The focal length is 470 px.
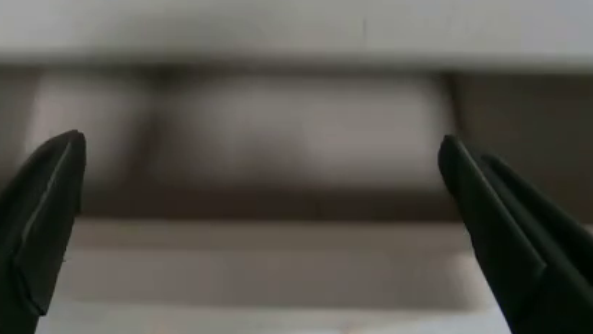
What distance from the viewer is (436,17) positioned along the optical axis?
0.595 ft

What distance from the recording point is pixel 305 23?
17.3 cm

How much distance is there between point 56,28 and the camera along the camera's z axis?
0.158 meters

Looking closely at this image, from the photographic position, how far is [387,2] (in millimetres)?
171

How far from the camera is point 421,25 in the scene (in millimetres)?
184

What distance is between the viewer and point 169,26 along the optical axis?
164 millimetres

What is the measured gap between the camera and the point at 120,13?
0.515 ft
